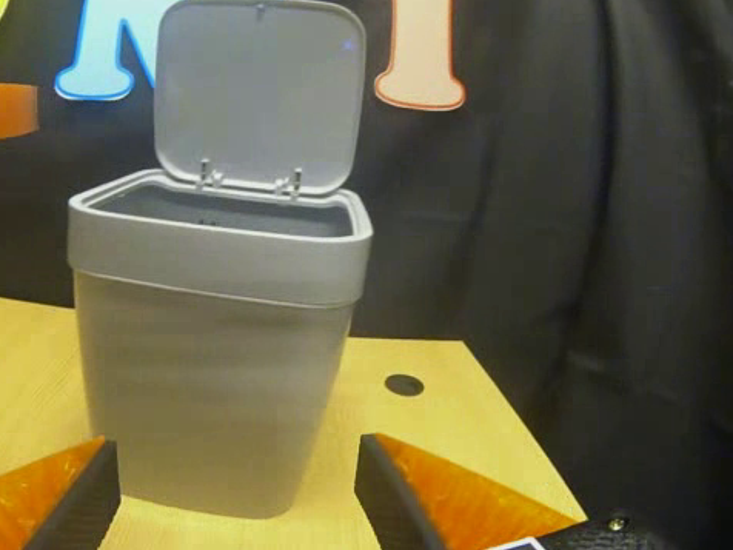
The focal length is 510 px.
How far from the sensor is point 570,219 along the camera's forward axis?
0.83 m

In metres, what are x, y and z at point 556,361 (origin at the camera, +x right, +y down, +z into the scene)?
(0.394, 0.199, 0.931)

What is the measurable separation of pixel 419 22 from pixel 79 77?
53.0cm

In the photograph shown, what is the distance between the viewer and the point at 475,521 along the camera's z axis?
0.338ft

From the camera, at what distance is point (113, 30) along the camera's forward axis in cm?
54.9

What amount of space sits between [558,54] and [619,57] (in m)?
0.12

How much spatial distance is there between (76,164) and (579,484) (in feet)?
3.61

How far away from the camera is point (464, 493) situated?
0.12 meters

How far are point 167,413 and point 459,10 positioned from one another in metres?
0.76

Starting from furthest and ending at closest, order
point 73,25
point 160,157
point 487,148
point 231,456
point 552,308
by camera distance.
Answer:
1. point 552,308
2. point 487,148
3. point 73,25
4. point 160,157
5. point 231,456

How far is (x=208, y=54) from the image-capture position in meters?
0.39

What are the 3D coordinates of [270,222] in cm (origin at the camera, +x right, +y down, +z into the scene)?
(-8.9, -5.5, 44.9)

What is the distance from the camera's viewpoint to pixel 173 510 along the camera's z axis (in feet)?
1.14

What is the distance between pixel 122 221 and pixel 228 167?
200mm

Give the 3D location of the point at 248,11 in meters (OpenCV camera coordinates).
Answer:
(-0.092, -0.265, 0.368)

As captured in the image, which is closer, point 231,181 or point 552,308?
point 231,181

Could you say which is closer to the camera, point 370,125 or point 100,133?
point 100,133

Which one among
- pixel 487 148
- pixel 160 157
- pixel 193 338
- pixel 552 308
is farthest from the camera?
pixel 552 308

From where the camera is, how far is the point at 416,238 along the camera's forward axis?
77.8 cm

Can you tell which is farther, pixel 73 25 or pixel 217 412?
pixel 73 25

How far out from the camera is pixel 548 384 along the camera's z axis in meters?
0.92

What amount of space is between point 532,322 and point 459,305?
6.57 inches

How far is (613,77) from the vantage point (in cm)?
73.9
